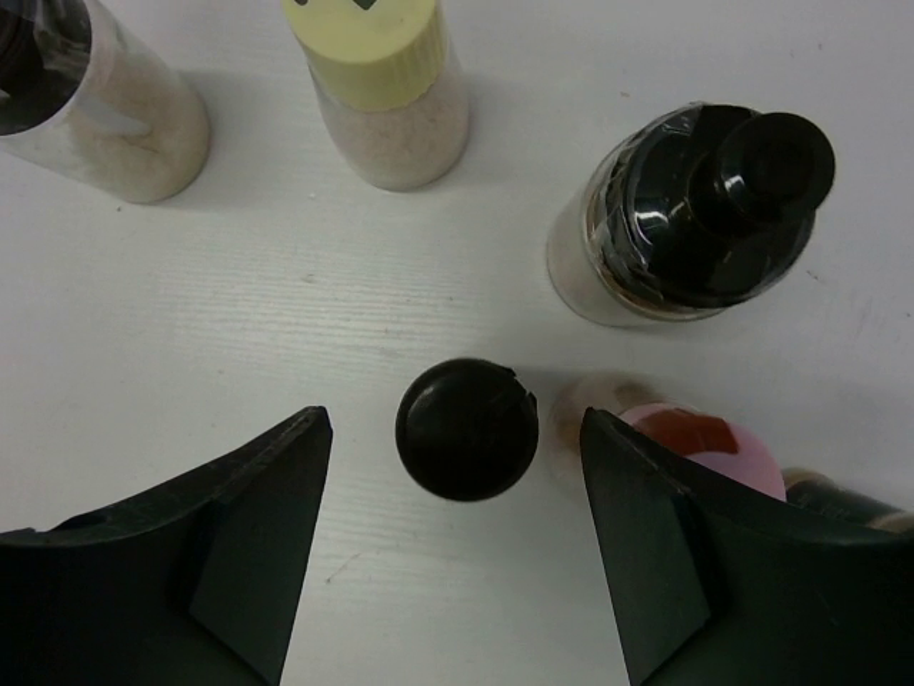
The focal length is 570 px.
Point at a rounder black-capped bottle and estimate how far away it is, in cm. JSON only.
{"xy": [700, 200], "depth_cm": 13.9}
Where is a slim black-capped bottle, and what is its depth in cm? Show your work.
Pixel: (467, 429)
Edges: (466, 359), (466, 502)
Apparent size = 502 − 359 = 143 px
Physical size ≈ 4.0 cm
Distance = focal length × physical size ÷ apparent size = 570 × 4.0 ÷ 143 = 15.9 cm
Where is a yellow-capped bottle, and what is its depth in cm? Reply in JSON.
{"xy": [374, 72], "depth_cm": 16.3}
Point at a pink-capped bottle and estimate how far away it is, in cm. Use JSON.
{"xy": [707, 445], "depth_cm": 15.2}
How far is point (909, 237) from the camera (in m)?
0.255
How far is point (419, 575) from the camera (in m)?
0.259
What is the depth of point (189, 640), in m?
0.074
